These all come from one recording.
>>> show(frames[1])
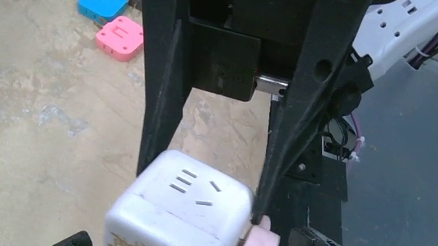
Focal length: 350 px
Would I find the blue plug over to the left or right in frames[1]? Left
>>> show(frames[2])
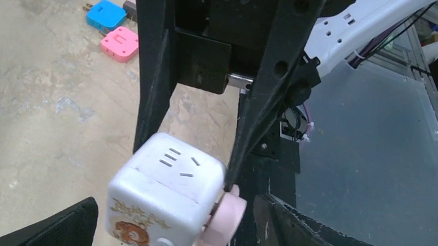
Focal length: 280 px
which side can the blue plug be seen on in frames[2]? Left
